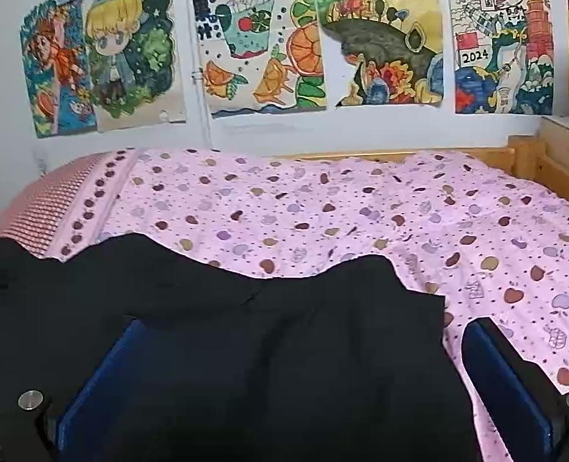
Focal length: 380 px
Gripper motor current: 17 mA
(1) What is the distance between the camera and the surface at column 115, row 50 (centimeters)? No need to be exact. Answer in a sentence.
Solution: The z-distance from the camera to the surface at column 115, row 50 is 75 cm.
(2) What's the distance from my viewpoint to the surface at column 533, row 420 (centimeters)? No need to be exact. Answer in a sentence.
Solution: The camera depth at the surface at column 533, row 420 is 6 cm.
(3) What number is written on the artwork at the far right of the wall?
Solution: 2024
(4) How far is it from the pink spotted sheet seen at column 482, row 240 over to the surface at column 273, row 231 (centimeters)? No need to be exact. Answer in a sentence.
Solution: The distance from the pink spotted sheet seen at column 482, row 240 to the surface at column 273, row 231 is 26 cm.
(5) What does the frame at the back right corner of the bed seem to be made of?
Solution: It seems to be made of light-coloured wood.
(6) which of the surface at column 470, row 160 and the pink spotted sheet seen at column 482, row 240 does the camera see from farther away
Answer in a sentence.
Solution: Of the surface at column 470, row 160 and the pink spotted sheet seen at column 482, row 240, the camera is farther from the surface at column 470, row 160.
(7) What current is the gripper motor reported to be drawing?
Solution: The gripper motor is drawing 17 mA.
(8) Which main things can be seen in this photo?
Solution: bed, patterned bedding, dark cloth, wall pictures, blue gripper fingers
